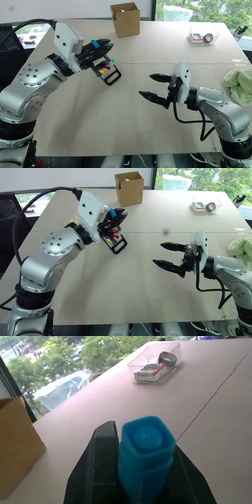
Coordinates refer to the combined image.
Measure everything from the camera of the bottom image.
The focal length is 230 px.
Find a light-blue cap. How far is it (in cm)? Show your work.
Location: (145, 453)
Edges: (118, 461), (168, 470)
Size in pixels = √((168 − 118)² + (470 − 461)²) = 51 px
Actual size ≈ 1.3 cm
Distance = focal length × actual size ÷ size in pixels = 230 × 1.3 ÷ 51 = 5.9 cm
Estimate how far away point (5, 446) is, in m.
0.41
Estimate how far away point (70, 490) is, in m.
0.06
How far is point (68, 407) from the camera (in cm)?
59.9
